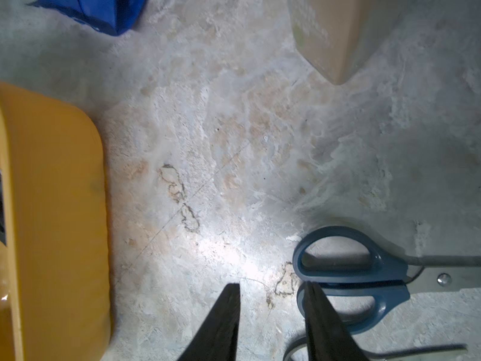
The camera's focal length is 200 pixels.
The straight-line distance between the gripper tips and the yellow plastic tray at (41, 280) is 14.7 cm.
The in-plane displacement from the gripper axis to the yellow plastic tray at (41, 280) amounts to 14.3 cm left and 2.3 cm down.
